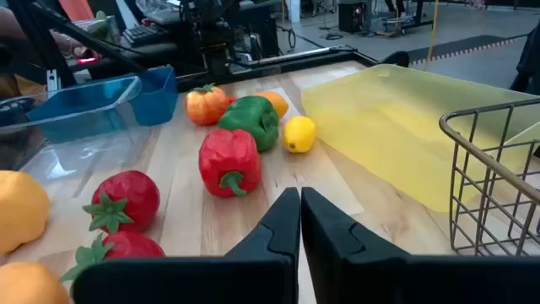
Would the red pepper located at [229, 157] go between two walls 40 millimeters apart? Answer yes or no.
No
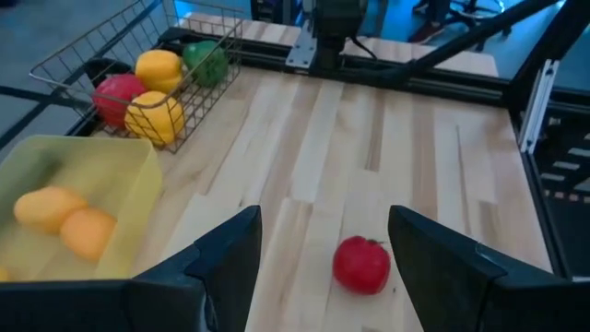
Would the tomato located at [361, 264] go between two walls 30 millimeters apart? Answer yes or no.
No
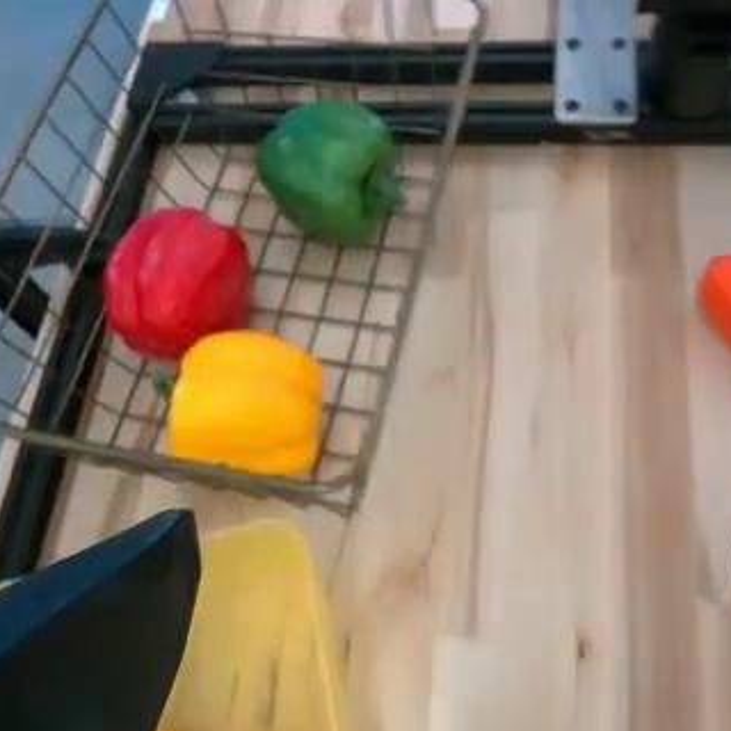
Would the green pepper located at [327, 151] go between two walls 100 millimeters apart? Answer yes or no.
Yes
